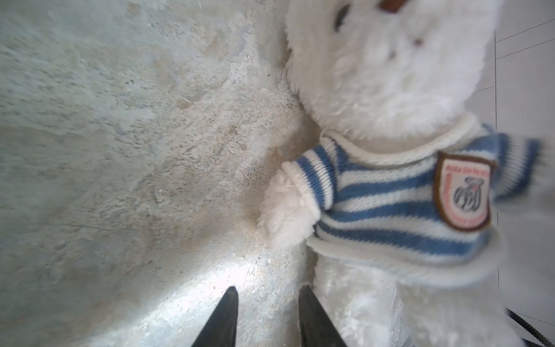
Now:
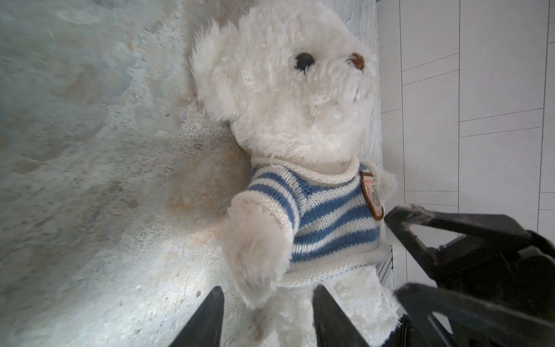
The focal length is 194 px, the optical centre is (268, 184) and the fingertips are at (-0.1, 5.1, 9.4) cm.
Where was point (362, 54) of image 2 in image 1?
out of view
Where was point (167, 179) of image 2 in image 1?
[266, 131]
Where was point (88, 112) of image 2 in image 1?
[218, 67]
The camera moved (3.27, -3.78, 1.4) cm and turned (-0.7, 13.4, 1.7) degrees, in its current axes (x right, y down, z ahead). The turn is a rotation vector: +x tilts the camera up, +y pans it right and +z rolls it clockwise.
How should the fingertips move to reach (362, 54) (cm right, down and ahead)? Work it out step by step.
Same point in image 1: out of view, so can't triangulate
Depth by eye ≈ 11.9 cm
Right of the camera ≈ 5.8 cm
Down from the camera ≈ -7.5 cm
Offset = (right, down, depth) - fingertips = (5.8, -7.5, 11.9) - (-0.1, 5.1, 9.4) = (5.9, -12.6, 2.5) cm
If I closed now, would that point be between the fingertips? no
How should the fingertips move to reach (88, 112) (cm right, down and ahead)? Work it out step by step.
Same point in image 1: (218, 67)
Lens distortion: small
Corrected for the turn = (218, 67) rotated by (0.7, -13.4, -1.7) degrees = (161, 54)
Parallax in x = 161 - 88 = 73 px
Pixels from centre = 161 - 268 = -107 px
Depth = (focal length × move right - pixels from centre × move ahead) / parallax = (194 × 3.27 - (-107) × 1.4) / 73 = (634.38 - (-149.8)) / 73 = 784.18 / 73 = 10.7 cm
Right of the camera ≈ -9.9 cm
Down from the camera ≈ -3.8 cm
Offset = (right, down, depth) - fingertips = (-9.9, -3.8, 10.7) - (-0.1, 5.1, 9.4) = (-9.8, -8.9, 1.3) cm
If I closed now, would that point be between the fingertips? no
